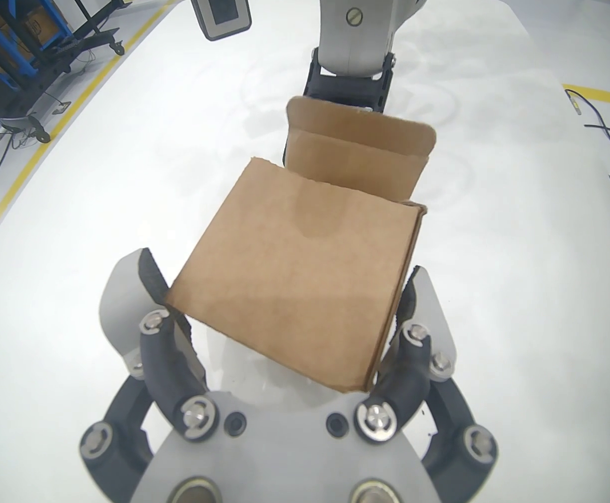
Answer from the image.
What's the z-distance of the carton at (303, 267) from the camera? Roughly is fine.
approx. 4 inches
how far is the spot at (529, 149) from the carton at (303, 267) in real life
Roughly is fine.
approx. 10 inches
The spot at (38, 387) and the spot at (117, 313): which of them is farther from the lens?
the spot at (38, 387)
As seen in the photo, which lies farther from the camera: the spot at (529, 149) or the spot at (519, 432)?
the spot at (529, 149)
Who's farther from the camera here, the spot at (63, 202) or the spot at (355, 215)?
the spot at (63, 202)
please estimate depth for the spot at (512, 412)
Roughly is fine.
approx. 5 inches
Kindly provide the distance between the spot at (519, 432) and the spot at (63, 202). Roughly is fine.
approx. 16 inches
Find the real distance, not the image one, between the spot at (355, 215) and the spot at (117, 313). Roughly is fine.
approx. 4 inches
